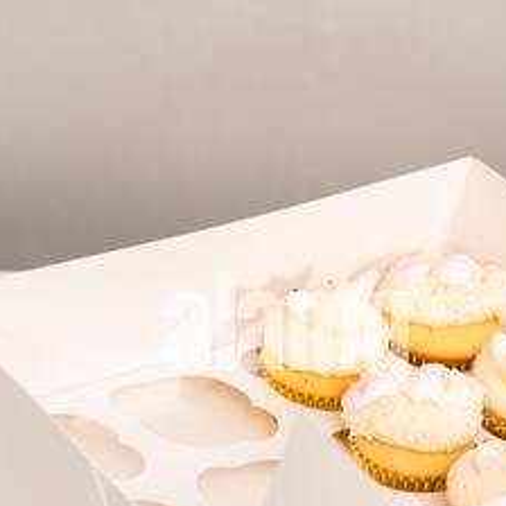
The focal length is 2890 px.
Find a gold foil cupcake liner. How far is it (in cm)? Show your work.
Location: (396, 477)
Edges: (351, 455), (443, 491)
Size in the image = √((443 − 351)² + (491 − 455)²) = 99 px
Physical size ≈ 4.6 cm
Distance from the camera = focal length × physical size / size in the image = 2890 × 4.6 / 99 = 134.3 cm
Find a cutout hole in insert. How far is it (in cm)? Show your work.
Location: (195, 412)
Edges: (111, 396), (276, 425)
Size in the image = √((276 − 111)² + (425 − 396)²) = 168 px
Physical size ≈ 8.0 cm
Distance from the camera = focal length × physical size / size in the image = 2890 × 8.0 / 168 = 137.6 cm
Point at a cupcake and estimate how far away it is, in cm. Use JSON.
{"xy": [446, 308], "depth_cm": 140.8}
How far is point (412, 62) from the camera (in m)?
1.575
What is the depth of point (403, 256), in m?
1.474
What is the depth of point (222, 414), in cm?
138.8
